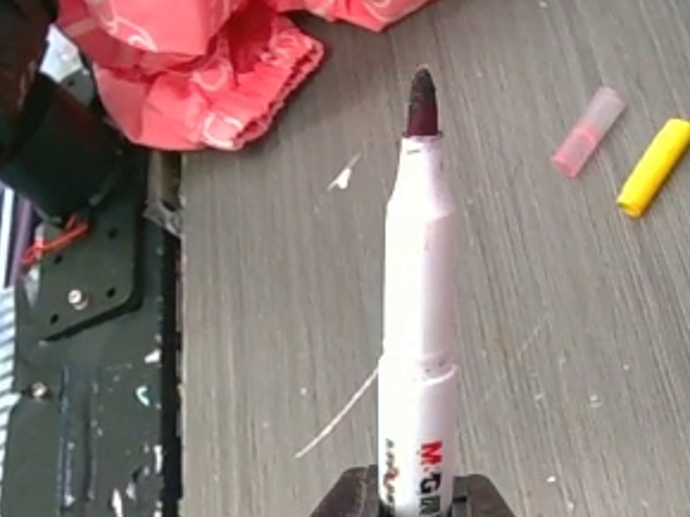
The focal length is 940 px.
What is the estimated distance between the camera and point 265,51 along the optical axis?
1.731 feet

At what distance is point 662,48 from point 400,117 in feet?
0.423

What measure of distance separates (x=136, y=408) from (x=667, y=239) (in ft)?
0.873

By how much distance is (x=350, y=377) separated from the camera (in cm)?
41.0

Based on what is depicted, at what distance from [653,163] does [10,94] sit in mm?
301

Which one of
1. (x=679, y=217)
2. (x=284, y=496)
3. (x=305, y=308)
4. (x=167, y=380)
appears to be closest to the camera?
(x=679, y=217)

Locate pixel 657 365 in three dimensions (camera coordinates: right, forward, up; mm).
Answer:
(116, 337, -39)

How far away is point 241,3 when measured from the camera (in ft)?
1.706

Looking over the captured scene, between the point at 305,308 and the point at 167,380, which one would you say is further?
the point at 167,380

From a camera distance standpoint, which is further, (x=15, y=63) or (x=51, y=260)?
(x=51, y=260)

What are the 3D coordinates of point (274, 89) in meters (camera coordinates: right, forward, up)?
(-0.035, 0.506, 0.086)

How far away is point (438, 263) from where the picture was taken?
0.357ft

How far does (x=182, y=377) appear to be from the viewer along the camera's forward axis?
1.523ft

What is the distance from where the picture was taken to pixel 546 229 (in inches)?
15.52

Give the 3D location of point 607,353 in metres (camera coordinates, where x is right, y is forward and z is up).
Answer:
(0.101, 0.350, -0.036)

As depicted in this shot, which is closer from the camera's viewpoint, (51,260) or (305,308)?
(305,308)

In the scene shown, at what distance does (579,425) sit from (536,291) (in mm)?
63

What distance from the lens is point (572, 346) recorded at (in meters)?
0.360

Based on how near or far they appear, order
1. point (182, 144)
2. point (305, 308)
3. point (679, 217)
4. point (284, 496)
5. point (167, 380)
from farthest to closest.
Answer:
point (182, 144)
point (167, 380)
point (305, 308)
point (284, 496)
point (679, 217)

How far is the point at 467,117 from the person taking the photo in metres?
0.449

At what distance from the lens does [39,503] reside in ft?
1.538

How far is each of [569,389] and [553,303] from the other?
39mm

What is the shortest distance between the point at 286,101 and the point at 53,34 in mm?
225
